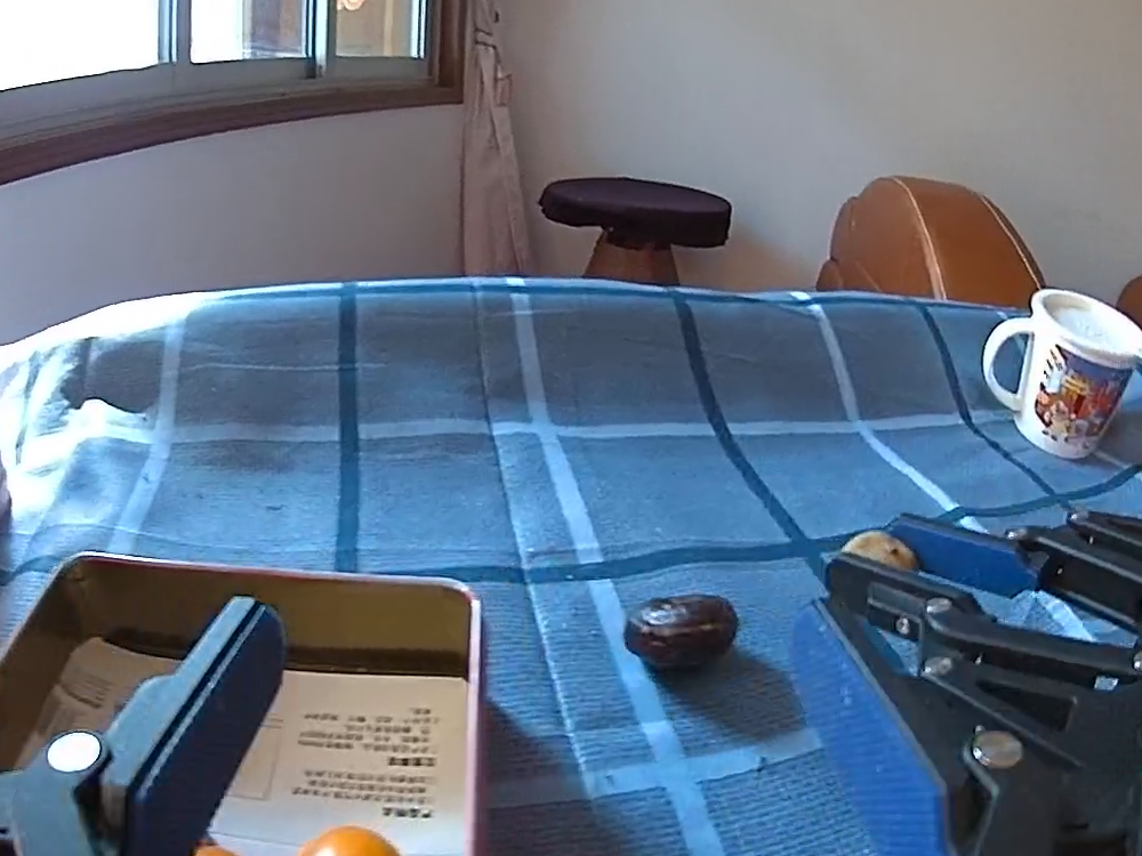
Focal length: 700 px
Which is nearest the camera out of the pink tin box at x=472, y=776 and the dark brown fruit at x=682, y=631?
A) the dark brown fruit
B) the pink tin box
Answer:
B
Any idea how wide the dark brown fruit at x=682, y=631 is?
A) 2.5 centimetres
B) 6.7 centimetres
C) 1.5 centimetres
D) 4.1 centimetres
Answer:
D
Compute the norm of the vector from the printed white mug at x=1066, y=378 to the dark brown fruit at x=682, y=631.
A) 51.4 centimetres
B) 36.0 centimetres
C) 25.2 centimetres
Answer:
B
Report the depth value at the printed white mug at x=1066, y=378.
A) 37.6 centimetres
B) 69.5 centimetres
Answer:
A
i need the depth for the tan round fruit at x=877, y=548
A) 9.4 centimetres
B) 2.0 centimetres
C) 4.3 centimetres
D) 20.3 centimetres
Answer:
D
